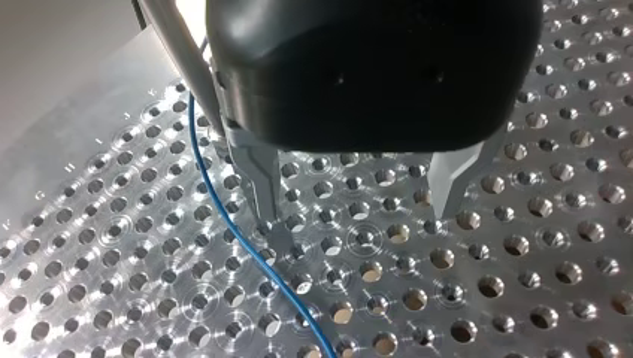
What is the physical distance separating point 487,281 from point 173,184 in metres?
0.15

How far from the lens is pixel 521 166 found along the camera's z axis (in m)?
0.19

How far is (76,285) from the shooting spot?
20.2 centimetres

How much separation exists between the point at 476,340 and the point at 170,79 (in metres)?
0.21

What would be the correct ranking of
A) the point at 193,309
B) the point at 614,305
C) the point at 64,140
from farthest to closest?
the point at 64,140, the point at 193,309, the point at 614,305

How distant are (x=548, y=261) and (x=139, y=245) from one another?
171mm

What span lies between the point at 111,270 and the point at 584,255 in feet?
0.64

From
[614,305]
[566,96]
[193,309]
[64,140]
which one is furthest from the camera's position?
[64,140]

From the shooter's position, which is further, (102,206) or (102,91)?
(102,91)

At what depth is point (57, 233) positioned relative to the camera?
21.8 cm

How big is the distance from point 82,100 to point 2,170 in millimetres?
57

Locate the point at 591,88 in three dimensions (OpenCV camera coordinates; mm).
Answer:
(123, -48, 207)

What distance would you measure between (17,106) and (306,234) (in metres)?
0.21

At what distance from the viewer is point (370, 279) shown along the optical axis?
18.0 centimetres

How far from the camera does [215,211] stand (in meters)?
0.21

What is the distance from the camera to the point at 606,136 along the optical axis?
19.3 cm

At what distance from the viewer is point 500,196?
18.7 cm

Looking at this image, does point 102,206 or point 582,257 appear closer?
point 582,257

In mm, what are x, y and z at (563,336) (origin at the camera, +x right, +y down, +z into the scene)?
(83, 49, 157)

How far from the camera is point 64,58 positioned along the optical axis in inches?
11.46

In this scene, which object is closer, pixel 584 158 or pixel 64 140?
pixel 584 158

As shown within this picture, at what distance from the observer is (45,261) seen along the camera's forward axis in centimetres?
21.1

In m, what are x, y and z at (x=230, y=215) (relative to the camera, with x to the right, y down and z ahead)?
(-0.041, 0.010, 0.206)
